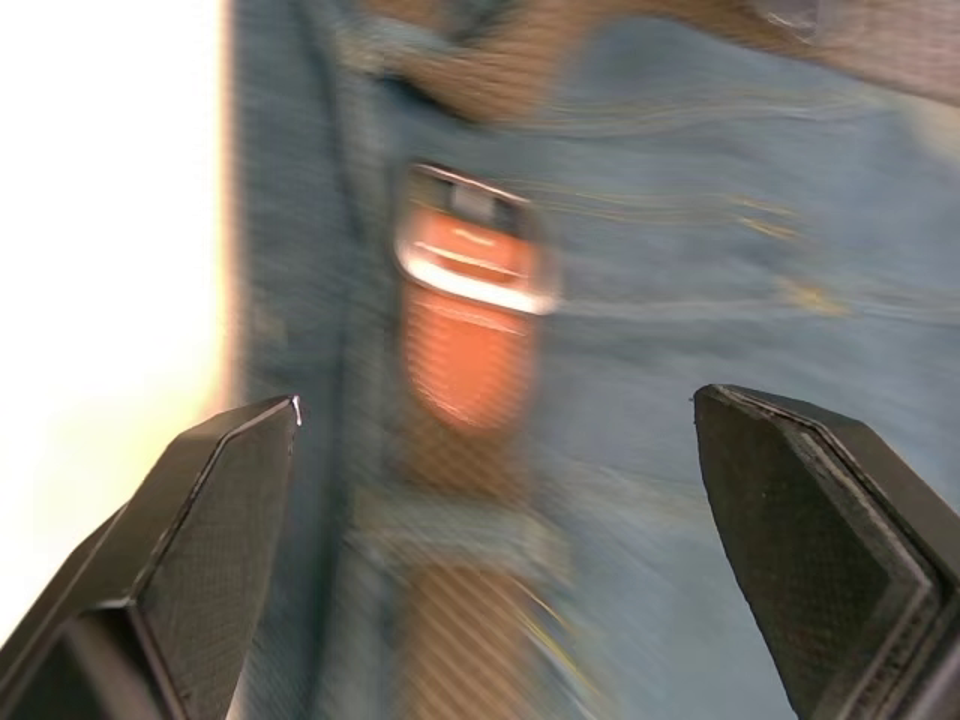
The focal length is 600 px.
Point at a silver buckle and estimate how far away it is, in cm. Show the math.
Location: (531, 293)
Opposite edges: (400, 218), (556, 262)
Size in pixels = √((556 - 400)² + (262 - 218)²) = 162 px
Physical size ≈ 4.7 cm
Depth = focal length × physical size / size in pixels = 600 × 4.7 / 162 = 17.4 cm
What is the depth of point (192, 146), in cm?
15.8
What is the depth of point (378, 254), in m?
0.15
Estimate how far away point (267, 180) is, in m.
0.16
